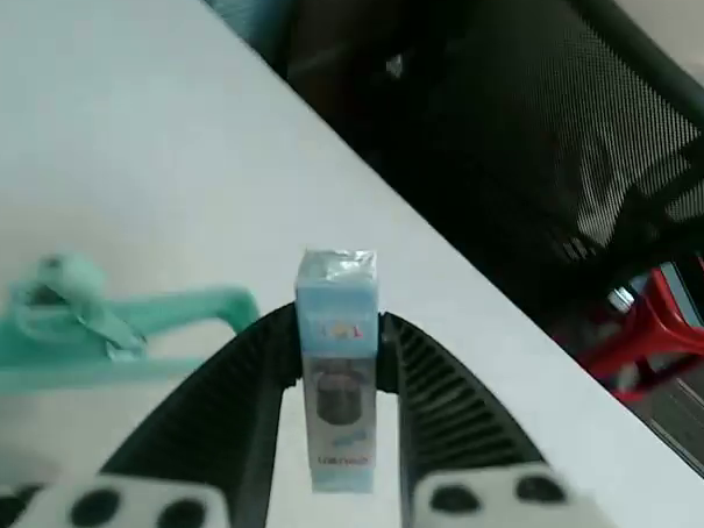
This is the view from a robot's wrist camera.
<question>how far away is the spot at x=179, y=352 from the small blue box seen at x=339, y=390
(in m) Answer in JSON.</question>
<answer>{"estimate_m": 0.272}</answer>
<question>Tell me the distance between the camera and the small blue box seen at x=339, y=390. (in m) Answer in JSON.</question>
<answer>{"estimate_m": 0.141}</answer>
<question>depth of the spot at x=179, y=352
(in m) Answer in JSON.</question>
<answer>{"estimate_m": 0.384}</answer>
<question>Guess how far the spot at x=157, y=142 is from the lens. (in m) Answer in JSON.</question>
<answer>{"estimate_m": 0.470}</answer>
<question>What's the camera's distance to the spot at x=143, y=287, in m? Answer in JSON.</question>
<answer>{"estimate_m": 0.399}</answer>
